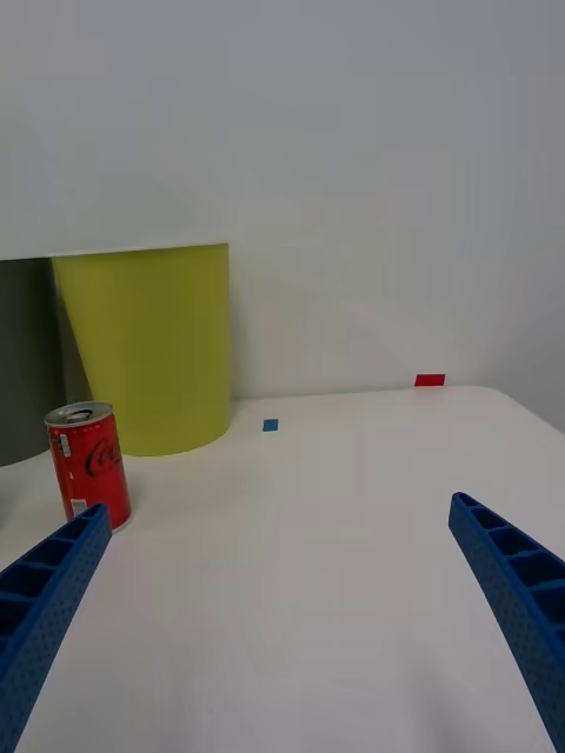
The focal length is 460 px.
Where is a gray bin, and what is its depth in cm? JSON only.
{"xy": [20, 359], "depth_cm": 51.0}
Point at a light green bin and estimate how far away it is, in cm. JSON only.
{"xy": [147, 344], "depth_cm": 48.2}
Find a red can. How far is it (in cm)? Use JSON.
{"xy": [88, 462], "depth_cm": 36.2}
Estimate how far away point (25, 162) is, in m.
0.574
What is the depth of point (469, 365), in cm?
69.4
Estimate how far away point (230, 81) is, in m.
0.550
